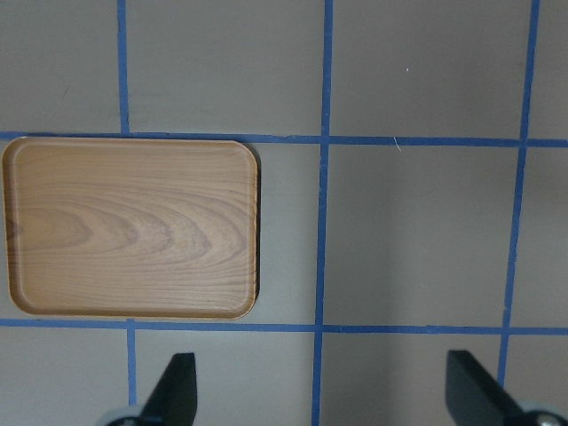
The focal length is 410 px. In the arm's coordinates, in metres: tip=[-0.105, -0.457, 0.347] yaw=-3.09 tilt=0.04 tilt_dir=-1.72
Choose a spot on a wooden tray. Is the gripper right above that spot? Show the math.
Wooden tray: at (125, 226)
Spot straight below the gripper: (296, 238)
Offset right in the image ~ -0.213 m
Offset up in the image ~ 0.019 m
Image right, in the arm's axes = (cos(yaw), sin(yaw)) = (cos(-3.09), sin(-3.09)) = (-0.999, -0.052)
Image up, in the arm's axes = (-sin(yaw), cos(yaw)) = (0.052, -0.999)
Move = offset right * image right + offset up * image up = -0.213 * (-0.999, -0.052) + 0.019 * (0.052, -0.999) = (0.214, -0.008) m
Goal = tip + move = (-0.105, -0.457) + (0.214, -0.008) = (0.109, -0.465) m
Distance to move = sqrt(0.214**2 + (-0.008)**2) = 0.214 m
Lined up (within 0.02 m)? 0.214 >= 0.02, so no
